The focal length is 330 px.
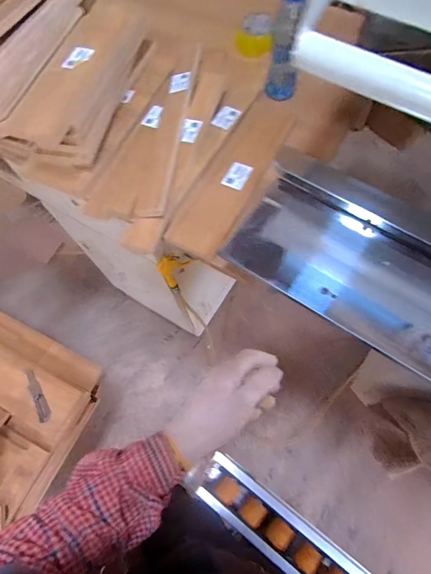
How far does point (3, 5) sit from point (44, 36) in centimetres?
9.2

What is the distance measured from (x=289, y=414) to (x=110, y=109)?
3.572 ft

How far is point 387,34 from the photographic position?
2.154 feet

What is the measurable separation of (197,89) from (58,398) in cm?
84.1

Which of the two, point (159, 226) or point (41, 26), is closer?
point (159, 226)

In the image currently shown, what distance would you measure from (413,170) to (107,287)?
1474 millimetres

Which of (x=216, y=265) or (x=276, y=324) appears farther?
(x=276, y=324)

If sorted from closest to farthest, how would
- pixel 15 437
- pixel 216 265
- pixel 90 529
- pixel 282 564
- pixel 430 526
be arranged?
pixel 90 529 → pixel 282 564 → pixel 216 265 → pixel 15 437 → pixel 430 526

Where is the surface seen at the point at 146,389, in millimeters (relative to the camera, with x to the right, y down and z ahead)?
(-272, 411, 1288)

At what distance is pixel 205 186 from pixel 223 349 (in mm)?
759

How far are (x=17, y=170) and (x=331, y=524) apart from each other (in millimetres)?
1350

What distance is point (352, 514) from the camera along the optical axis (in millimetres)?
1029

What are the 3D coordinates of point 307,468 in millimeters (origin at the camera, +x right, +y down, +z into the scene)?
(325, 641, 1113)

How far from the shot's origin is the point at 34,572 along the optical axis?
25.8 cm

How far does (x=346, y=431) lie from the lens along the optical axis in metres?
1.134

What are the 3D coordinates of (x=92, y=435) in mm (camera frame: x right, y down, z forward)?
(-459, 555, 1208)

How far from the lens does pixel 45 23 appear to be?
74.5cm

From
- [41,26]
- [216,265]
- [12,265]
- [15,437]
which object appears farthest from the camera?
[12,265]

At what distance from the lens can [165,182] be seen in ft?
2.025

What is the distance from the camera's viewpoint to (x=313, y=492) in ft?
3.550

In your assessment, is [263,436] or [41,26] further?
[263,436]

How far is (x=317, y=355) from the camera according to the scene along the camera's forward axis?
1.224 metres

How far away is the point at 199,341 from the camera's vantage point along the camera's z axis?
1.343m
